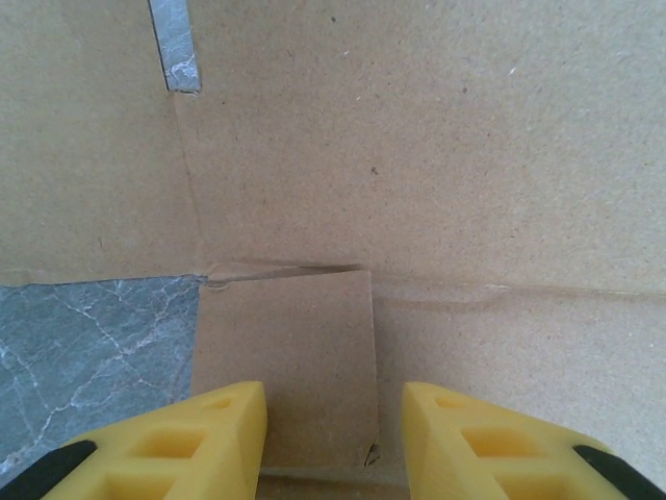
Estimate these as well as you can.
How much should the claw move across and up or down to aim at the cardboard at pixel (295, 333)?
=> Left: 10 millimeters, then up: 7 millimeters
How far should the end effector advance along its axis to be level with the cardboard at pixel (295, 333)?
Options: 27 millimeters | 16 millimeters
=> 16 millimeters
